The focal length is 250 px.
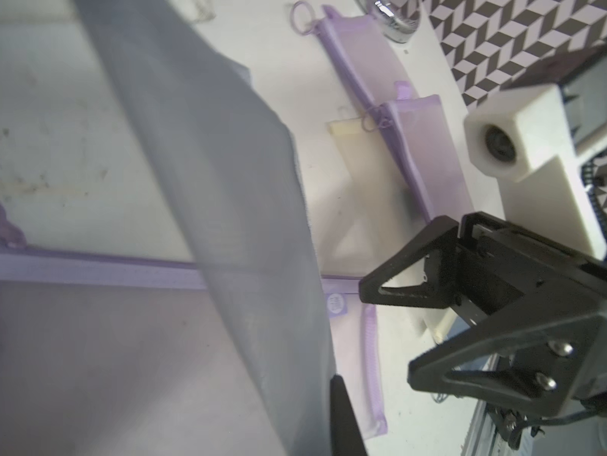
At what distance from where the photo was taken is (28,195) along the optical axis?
0.12 meters

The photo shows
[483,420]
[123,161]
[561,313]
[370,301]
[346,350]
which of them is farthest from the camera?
[483,420]

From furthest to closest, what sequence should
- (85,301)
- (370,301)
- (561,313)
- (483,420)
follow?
(483,420)
(370,301)
(85,301)
(561,313)

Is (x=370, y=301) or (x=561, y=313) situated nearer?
(x=561, y=313)

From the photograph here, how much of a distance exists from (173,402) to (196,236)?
3.35 inches

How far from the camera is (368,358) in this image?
214 millimetres

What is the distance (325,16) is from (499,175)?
0.865 feet

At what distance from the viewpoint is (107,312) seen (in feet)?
0.42

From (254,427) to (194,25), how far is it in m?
0.27

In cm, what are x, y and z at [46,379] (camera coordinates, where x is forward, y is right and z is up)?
(11.2, -11.4, -6.2)

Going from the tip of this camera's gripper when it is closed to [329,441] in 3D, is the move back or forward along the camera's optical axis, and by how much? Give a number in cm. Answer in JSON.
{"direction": "back", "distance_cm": 3.1}

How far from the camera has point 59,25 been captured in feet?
0.49

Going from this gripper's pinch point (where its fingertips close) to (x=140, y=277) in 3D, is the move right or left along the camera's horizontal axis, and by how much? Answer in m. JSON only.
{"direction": "left", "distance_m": 0.090}

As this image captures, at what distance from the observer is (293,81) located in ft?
0.81

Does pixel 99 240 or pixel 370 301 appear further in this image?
pixel 370 301

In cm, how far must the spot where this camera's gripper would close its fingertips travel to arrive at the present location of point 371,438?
15.7

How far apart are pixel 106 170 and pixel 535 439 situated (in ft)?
1.79

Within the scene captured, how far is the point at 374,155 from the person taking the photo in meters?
0.27

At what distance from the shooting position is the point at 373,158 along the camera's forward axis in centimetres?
27.4

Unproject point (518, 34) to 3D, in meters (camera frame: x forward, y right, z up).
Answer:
(0.424, 0.353, 0.298)

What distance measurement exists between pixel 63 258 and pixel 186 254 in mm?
55

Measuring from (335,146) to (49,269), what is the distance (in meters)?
0.22

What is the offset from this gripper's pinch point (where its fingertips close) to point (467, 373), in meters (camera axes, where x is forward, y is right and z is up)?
(0.025, 0.077, -0.012)

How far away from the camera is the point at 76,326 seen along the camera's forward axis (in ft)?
0.40

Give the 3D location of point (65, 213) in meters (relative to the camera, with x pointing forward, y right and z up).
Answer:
(0.129, -0.120, 0.006)

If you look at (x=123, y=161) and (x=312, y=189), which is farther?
(x=312, y=189)

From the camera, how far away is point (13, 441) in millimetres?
103
